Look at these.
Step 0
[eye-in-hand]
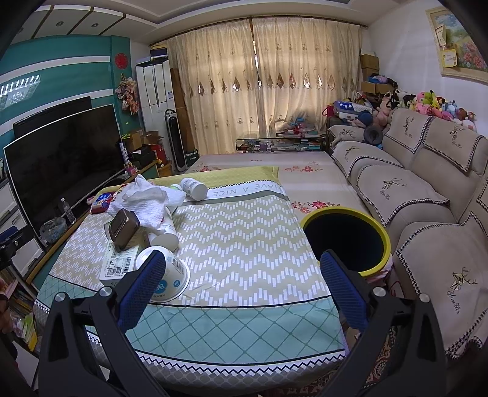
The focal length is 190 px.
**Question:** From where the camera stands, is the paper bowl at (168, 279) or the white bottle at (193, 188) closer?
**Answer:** the paper bowl

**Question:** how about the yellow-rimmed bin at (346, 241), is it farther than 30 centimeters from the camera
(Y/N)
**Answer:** Y

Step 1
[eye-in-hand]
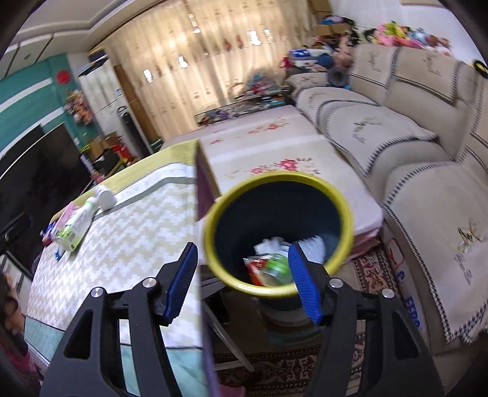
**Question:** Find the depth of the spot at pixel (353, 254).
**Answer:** 78 centimeters

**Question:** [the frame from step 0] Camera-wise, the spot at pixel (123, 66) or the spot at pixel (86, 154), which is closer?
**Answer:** the spot at pixel (86, 154)

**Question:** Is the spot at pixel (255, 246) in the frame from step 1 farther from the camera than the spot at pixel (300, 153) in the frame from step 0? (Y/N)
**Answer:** N

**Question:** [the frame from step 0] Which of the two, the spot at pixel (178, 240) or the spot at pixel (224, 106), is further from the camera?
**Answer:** the spot at pixel (224, 106)

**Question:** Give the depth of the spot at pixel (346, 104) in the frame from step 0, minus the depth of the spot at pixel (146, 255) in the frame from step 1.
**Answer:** 158 centimeters

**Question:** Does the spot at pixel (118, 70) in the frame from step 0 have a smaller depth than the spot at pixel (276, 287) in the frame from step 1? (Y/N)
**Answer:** N

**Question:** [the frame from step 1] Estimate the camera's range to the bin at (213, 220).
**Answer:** 31 centimeters

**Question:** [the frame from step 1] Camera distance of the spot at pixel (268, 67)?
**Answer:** 217 centimeters

